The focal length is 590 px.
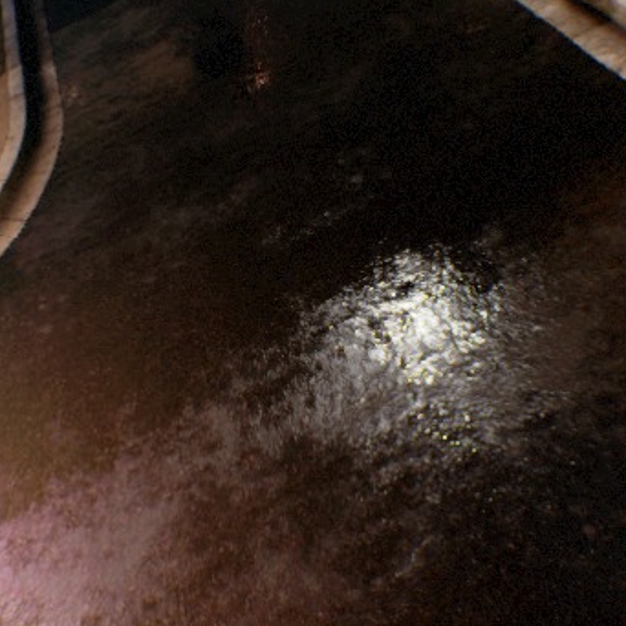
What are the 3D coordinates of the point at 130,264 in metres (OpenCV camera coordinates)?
(-1.73, -0.46, 5.33)

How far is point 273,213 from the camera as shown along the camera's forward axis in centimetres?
523

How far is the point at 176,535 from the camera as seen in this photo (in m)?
3.94

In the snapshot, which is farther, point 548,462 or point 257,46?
point 257,46

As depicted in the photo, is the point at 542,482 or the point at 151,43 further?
the point at 151,43

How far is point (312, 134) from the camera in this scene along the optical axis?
5.64 m

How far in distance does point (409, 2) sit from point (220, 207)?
3202mm

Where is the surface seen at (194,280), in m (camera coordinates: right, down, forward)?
(-1.06, -0.29, 5.04)

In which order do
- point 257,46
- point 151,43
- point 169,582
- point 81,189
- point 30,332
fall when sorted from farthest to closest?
point 151,43, point 257,46, point 81,189, point 30,332, point 169,582

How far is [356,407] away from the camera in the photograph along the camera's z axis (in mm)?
4118

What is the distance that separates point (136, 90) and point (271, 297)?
376 centimetres

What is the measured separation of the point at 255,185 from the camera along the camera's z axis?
17.9 feet

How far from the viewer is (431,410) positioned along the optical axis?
3992mm

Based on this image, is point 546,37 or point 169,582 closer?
point 169,582

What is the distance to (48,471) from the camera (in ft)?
14.4

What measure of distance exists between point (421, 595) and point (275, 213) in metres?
3.19

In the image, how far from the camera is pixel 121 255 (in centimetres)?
541

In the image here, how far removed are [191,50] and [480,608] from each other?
649 centimetres

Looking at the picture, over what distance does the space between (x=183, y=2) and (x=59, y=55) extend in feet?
6.27

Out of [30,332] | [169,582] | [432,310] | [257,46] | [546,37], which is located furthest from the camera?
[257,46]

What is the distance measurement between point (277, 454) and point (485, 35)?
4.49 meters

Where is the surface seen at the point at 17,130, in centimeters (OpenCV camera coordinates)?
(-358, -220, 662)

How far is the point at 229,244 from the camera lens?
5.16 meters
